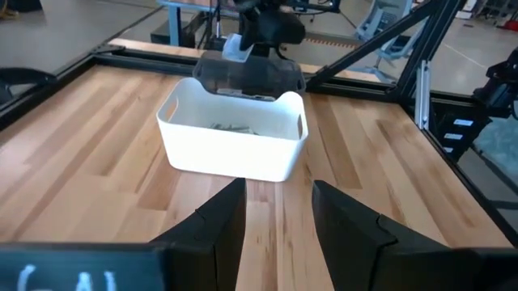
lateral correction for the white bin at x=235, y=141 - left
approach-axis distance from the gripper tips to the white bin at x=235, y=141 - 0.206 m
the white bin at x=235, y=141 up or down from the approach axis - down
